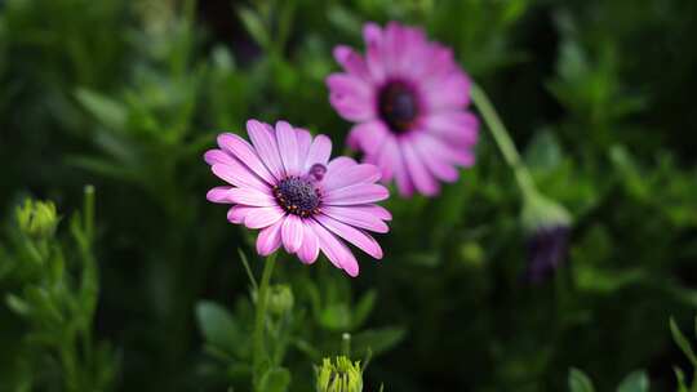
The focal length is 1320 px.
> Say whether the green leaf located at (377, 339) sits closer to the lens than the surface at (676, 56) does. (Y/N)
Y
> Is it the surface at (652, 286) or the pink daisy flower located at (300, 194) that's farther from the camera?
the surface at (652, 286)
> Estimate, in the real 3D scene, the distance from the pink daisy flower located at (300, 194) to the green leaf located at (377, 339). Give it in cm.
7.8 centimetres
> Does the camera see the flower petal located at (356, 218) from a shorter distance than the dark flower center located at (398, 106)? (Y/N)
Y
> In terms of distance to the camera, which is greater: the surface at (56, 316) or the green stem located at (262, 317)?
the surface at (56, 316)
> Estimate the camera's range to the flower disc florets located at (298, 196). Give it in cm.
39.1 centimetres
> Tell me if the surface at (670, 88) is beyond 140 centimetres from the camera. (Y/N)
N
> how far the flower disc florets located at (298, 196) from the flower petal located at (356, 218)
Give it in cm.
1.9 centimetres
